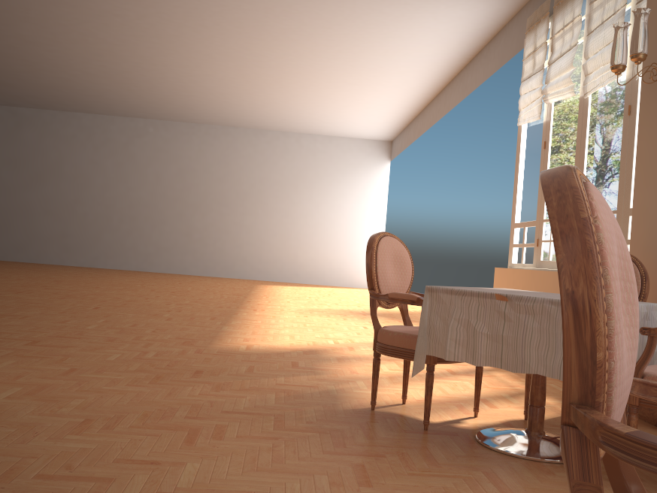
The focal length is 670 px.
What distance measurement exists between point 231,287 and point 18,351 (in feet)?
29.8

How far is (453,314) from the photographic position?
9.36ft

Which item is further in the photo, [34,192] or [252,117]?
[34,192]

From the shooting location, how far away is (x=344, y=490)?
222cm

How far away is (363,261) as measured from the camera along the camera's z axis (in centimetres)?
1783

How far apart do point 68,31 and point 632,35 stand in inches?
366

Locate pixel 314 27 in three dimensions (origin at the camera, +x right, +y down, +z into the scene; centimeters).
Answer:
(-20, -311, 944)

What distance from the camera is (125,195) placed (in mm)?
17422

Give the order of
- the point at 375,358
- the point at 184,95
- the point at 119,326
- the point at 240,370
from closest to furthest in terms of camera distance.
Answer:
1. the point at 375,358
2. the point at 240,370
3. the point at 119,326
4. the point at 184,95

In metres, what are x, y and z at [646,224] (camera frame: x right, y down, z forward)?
(1.83, -0.13, 3.85)

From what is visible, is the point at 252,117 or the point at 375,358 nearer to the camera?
the point at 375,358

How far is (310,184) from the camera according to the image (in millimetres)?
17744

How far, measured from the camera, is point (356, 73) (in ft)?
38.1

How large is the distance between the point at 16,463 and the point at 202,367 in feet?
6.70

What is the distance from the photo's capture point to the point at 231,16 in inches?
364

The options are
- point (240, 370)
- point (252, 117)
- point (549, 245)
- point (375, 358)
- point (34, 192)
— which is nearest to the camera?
point (375, 358)

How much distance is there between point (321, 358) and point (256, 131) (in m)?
13.3

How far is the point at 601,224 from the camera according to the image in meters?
0.83

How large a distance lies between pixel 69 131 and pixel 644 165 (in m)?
16.1

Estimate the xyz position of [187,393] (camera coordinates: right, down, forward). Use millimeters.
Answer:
(-737, 768, 3489)

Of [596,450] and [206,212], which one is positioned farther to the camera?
[206,212]

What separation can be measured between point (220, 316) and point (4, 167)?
40.6 ft

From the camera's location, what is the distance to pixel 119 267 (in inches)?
685
